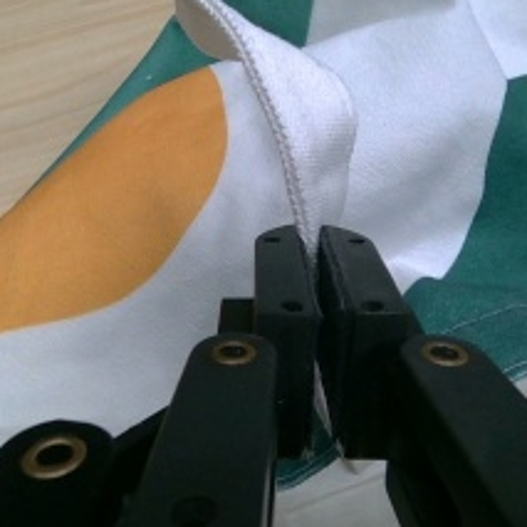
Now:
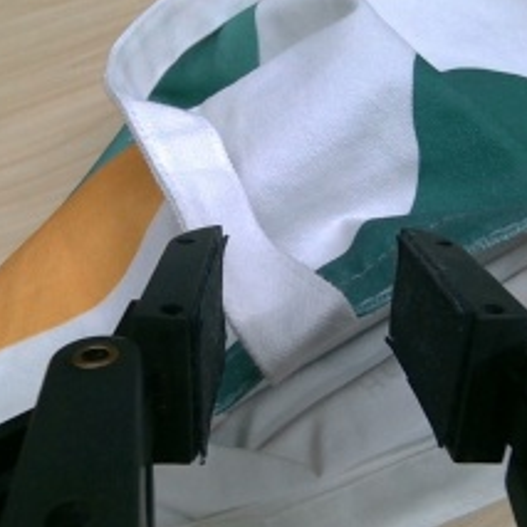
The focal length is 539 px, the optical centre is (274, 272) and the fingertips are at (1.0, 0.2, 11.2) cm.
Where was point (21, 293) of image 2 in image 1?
[24, 266]
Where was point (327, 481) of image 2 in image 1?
[357, 474]
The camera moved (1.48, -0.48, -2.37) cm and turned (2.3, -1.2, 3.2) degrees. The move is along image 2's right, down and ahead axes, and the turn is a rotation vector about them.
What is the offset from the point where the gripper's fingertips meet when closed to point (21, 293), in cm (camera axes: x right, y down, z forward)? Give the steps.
In image 1: (24, 266)
Lens distortion: too large to triangulate
Depth by eye ≈ 19.7 cm
Right of the camera = (x - centre x) * depth / focal length = (21 - 274) * 19.7 / 539 = -9.2 cm
Down from the camera = (y - centre y) * depth / focal length = (293 - 272) * 19.7 / 539 = 0.8 cm
From the fingertips = (right, down, depth) - fingertips = (-9.2, 0.8, 19.7) - (1.0, 0.2, 11.2) = (-10.2, 0.6, 8.5) cm
Would closing now pinch that exact spot? no
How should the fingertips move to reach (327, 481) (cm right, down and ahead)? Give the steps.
In image 1: (357, 474)
Lens distortion: small
With the camera's turn undone = (357, 474) rotated by (-2.3, 1.2, -3.2) degrees = (382, 494)
Disparity in x = 382 - 327 = 55 px
Pixels from centre = 382 - 274 = 108 px
Depth = (focal length * move right - pixels from centre * move ahead) / disparity = (539 * 1.48 - 108 * (-2.37)) / 55 = (797.72 - (-255.96)) / 55 = 1053.68 / 55 = 19.2 cm
Right of the camera = (x - centre x) * depth / focal length = (327 - 274) * 19.2 / 539 = 1.9 cm
Down from the camera = (y - centre y) * depth / focal length = (481 - 272) * 19.2 / 539 = 7.4 cm
From the fingertips = (right, down, depth) - fingertips = (1.9, 7.4, 19.2) - (1.0, 0.2, 11.2) = (0.9, 7.2, 8.0) cm
Would closing now pinch that exact spot? no
